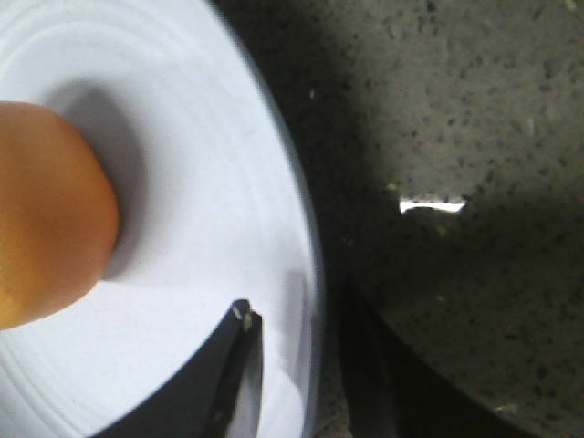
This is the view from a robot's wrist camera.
depth of the plate at pixel (211,182)
I need it in mm. Answer: 139 millimeters.
Where along the depth axis is the point at (432,140), counting from the camera? I need it in mm. Answer: 112 millimeters.
Which one is farther, camera-wise: the orange at pixel (46,229) or the point at (490,86)? Answer: The orange at pixel (46,229).
